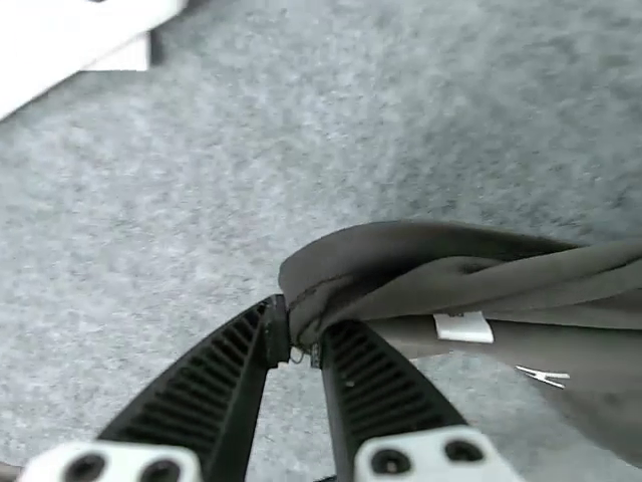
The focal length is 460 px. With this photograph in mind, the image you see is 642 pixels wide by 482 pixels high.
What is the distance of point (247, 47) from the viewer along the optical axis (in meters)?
0.16

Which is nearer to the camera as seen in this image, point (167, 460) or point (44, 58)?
point (167, 460)

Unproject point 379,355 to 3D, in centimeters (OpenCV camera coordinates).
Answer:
(1.6, 2.7, 10.3)

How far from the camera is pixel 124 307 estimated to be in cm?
20.9

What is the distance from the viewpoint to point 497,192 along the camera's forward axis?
7.31 inches

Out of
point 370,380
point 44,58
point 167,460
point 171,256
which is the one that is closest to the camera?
point 167,460

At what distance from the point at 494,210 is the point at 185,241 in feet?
0.43

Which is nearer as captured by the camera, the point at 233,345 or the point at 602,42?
the point at 233,345

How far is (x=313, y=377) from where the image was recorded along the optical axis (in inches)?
8.86

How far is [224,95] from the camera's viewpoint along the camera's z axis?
17.1 cm

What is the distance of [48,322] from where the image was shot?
0.21 m

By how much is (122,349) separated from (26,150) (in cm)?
9.9

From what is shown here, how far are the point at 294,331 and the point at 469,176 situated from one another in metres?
0.10

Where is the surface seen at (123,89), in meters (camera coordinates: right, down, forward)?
(-0.069, -0.054, 0.169)

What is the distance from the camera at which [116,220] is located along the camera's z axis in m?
0.19

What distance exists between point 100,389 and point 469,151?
0.673 ft

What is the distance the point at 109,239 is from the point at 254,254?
2.41 inches

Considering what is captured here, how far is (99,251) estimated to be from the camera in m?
0.20

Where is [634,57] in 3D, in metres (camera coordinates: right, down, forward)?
(0.121, -0.066, 0.170)

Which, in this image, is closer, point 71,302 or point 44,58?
point 44,58

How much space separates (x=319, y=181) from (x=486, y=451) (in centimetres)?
12.6

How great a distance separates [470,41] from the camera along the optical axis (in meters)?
0.16

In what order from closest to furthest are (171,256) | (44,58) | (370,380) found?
(370,380) < (44,58) < (171,256)
